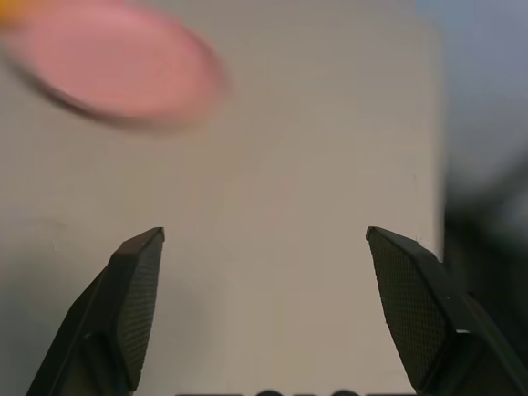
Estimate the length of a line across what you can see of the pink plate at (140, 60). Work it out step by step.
Actual span ≈ 19.3 cm
Opposite edges: (10, 49), (220, 68)
Span in pixels = √((220 - 10)² + (68 - 49)²) = 211 px
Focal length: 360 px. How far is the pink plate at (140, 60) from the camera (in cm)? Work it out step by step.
Distance = focal length × actual span / span in pixels = 360 × 19.3 / 211 = 32.9 cm
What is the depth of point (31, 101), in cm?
28.6
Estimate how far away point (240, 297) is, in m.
0.248
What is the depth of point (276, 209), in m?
0.301
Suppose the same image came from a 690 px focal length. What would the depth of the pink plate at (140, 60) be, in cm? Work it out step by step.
Distance = focal length × actual span / span in pixels = 690 × 19.3 / 211 = 63.1 cm
